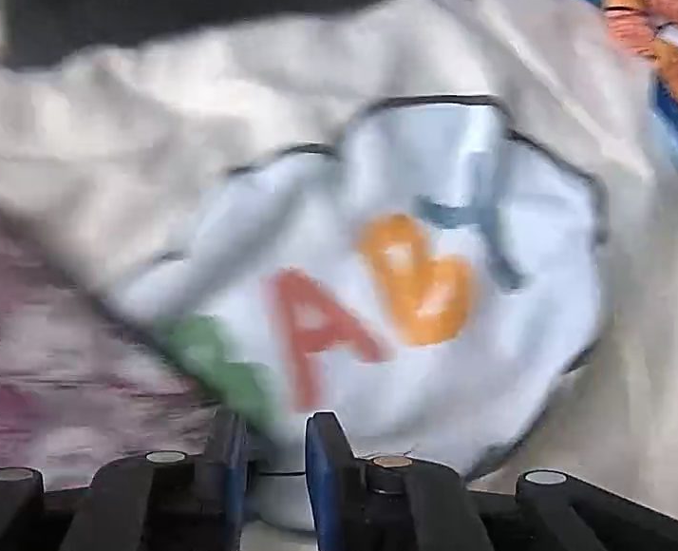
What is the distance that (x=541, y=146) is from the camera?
23.6cm

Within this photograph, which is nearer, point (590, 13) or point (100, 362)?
point (100, 362)

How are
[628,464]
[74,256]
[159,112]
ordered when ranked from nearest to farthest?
[628,464]
[74,256]
[159,112]

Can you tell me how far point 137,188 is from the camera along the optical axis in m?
0.22

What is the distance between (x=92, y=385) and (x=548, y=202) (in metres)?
0.15

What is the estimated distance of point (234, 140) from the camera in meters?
0.23

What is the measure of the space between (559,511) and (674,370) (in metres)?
0.14

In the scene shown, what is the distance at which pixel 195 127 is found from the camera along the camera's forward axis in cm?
23.9

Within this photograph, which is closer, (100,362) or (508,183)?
(100,362)

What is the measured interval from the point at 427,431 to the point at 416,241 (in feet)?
0.20

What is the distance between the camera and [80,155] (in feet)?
0.77

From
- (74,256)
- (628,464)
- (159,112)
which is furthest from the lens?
(159,112)

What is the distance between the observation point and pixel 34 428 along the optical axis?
0.18 metres

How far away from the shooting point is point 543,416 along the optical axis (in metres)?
0.19

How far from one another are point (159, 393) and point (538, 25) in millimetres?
203

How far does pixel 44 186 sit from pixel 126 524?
17.5 cm

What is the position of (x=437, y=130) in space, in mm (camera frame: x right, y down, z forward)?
(34, -49, 237)

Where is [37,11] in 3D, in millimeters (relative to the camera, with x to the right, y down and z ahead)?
(-122, -108, 257)

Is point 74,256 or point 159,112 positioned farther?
point 159,112

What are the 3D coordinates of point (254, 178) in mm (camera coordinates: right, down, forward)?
(-27, -31, 224)

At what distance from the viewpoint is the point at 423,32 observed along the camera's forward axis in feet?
0.84

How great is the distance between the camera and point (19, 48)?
258mm

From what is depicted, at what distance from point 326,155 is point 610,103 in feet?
0.36
